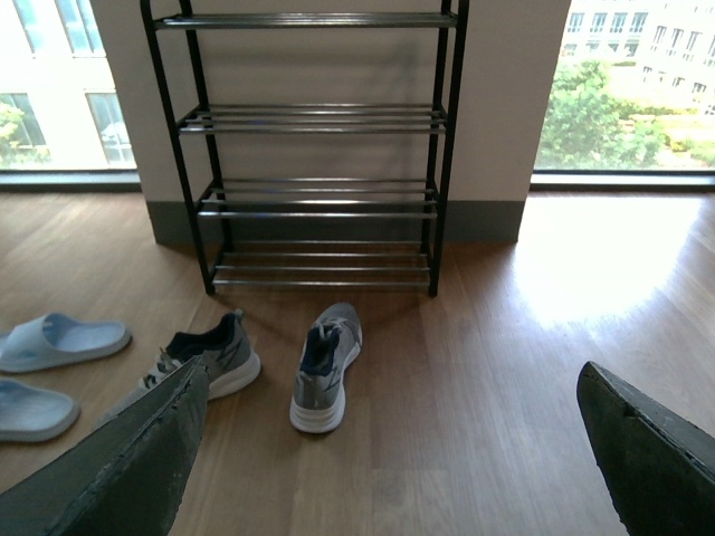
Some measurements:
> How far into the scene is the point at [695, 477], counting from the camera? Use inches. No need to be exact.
It's about 3 inches away.
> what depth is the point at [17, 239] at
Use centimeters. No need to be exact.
Around 117 centimeters.
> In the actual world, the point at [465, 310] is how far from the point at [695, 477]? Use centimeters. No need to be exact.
It comes to 90 centimeters.
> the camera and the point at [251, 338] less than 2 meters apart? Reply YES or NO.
YES
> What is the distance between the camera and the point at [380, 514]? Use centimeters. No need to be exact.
It's roughly 60 centimeters from the lens.
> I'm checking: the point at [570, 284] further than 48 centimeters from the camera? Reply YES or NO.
YES
